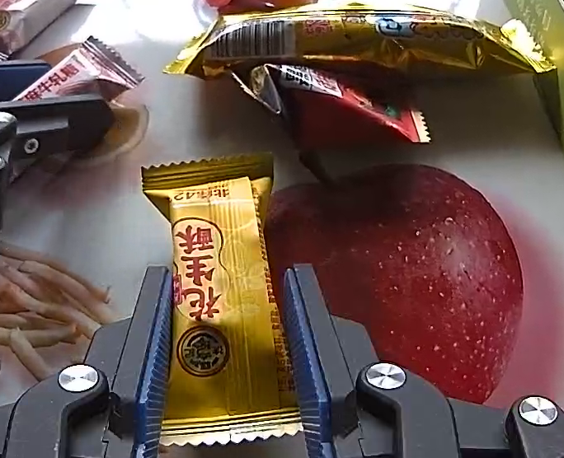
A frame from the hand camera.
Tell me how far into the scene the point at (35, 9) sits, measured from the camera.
The depth of the point at (35, 9) is 7.7 inches.
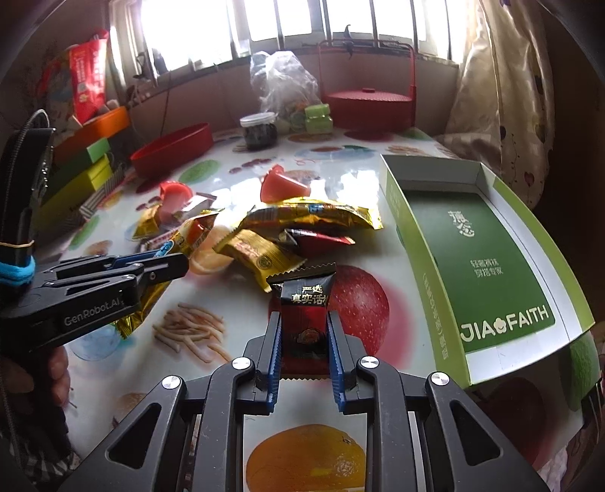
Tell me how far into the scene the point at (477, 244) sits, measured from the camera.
The depth of the point at (477, 244) is 6.7 inches.
